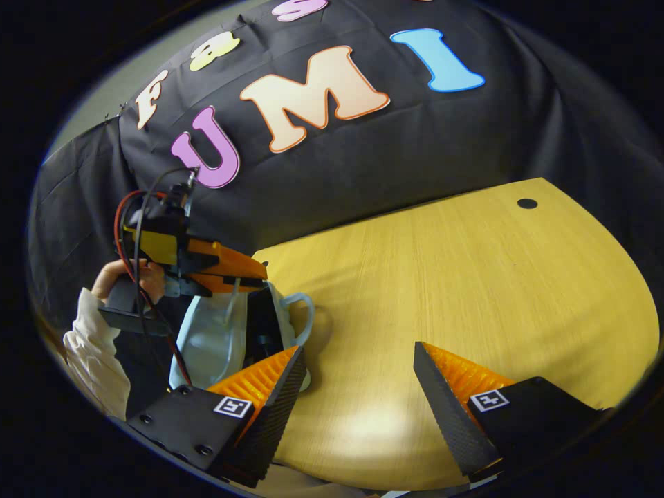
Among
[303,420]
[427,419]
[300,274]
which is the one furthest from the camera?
[300,274]

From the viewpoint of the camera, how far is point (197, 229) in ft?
2.913

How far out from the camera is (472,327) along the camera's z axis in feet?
0.914

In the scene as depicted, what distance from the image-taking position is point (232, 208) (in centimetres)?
76.9

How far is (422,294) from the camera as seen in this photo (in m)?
0.386

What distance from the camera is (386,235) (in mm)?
603

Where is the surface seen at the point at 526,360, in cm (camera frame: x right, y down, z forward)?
(26.4, 17.6, 18.0)

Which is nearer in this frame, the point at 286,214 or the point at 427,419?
the point at 427,419

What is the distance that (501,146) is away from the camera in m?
0.432

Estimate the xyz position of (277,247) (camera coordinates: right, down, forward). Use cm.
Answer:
(-21.8, -0.6, 86.5)

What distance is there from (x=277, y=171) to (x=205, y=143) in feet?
1.024

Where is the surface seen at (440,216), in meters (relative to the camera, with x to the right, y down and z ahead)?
(0.299, -0.107, 0.562)

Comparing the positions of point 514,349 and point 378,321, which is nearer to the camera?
point 514,349

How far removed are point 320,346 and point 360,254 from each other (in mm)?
293

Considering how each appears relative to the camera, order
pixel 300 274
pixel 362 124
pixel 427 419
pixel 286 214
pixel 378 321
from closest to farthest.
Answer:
pixel 427 419 < pixel 378 321 < pixel 362 124 < pixel 300 274 < pixel 286 214

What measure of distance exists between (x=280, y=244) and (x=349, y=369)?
0.636 metres

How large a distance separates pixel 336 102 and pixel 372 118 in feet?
0.366

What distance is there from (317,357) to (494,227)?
0.510 metres

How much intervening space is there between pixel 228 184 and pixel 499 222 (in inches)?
33.03

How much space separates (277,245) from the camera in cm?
86.7

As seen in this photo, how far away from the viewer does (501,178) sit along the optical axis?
50.2cm

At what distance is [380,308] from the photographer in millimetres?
406

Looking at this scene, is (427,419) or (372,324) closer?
(427,419)
